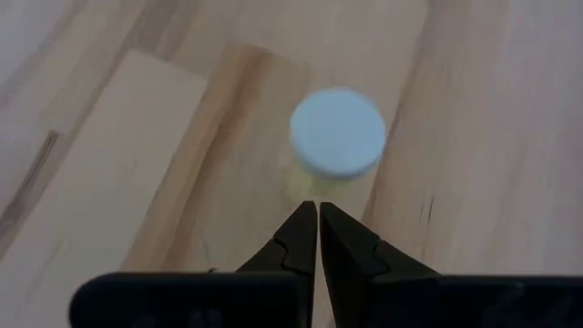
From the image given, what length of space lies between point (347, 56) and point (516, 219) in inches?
4.93

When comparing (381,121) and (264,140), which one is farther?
(264,140)

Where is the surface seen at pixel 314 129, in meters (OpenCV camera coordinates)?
(0.006, -0.011, 0.084)

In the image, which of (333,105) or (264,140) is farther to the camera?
(264,140)

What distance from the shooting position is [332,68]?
15.6 cm

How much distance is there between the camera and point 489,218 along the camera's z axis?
154mm

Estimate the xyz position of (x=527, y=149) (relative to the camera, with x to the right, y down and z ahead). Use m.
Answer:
(0.132, -0.010, 0.165)

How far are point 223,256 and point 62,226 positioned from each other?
0.228ft

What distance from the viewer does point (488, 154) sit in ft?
0.527

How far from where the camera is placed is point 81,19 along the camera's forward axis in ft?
0.465

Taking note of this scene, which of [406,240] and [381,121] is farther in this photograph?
[406,240]

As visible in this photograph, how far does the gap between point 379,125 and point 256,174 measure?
0.233 ft

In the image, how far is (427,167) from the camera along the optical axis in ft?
0.505

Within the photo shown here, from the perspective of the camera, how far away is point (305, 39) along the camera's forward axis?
157 mm

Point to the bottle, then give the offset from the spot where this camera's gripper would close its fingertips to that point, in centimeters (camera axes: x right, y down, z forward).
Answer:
(336, 137), offset (0.2, -2.8, -2.6)

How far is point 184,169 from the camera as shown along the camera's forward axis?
13.6cm

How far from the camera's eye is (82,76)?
0.137 meters
